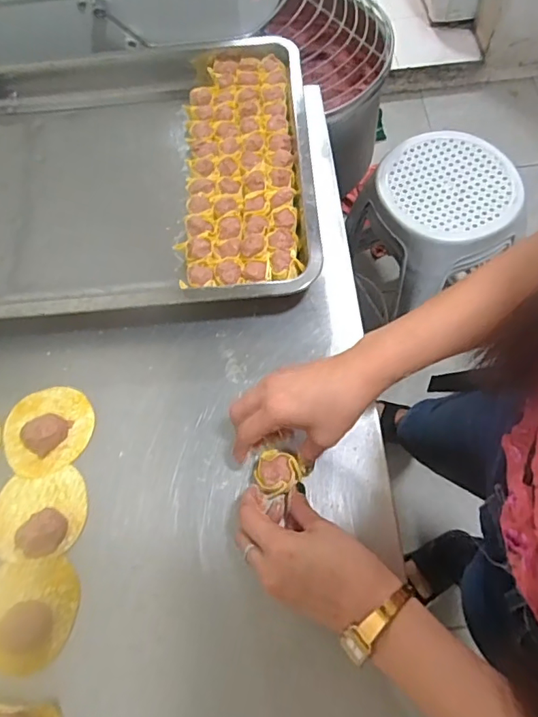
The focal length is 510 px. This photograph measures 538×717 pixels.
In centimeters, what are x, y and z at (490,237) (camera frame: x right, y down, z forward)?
(40.8, -22.6, 90.1)

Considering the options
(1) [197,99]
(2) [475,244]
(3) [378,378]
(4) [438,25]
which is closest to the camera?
(3) [378,378]

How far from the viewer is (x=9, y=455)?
0.495 metres

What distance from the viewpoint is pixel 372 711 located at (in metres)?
0.406

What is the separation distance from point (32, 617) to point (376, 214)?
2.669ft

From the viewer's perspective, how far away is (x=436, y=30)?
1637mm

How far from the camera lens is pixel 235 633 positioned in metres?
0.438

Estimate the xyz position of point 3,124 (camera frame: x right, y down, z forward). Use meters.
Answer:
(-0.375, -0.334, 0.690)

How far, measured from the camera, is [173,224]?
58.6 centimetres

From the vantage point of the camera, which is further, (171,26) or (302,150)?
(171,26)

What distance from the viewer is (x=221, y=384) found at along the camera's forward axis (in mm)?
509

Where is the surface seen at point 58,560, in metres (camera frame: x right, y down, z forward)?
(-0.175, 0.164, 0.461)

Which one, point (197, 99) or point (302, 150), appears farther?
point (197, 99)

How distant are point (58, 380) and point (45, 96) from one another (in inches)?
16.49

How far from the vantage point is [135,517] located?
1.537 ft

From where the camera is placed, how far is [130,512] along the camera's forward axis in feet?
1.543

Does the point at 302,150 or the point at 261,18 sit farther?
the point at 261,18

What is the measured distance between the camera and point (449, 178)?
0.949 metres

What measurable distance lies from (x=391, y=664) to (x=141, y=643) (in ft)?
0.659

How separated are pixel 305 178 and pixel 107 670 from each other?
0.475 meters

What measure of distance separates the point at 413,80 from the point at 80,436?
5.546 feet

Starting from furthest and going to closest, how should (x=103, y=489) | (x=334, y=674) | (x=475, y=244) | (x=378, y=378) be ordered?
(x=475, y=244) → (x=103, y=489) → (x=334, y=674) → (x=378, y=378)

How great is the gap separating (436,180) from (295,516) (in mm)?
768
